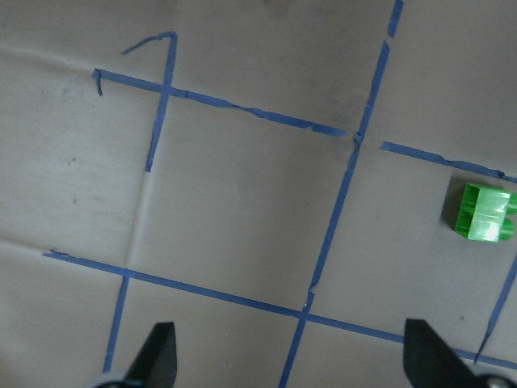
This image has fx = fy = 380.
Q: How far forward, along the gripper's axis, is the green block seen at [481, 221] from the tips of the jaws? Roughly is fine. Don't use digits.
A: Twenty-eight centimetres.
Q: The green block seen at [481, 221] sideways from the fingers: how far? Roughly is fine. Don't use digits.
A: Right by twenty-five centimetres.
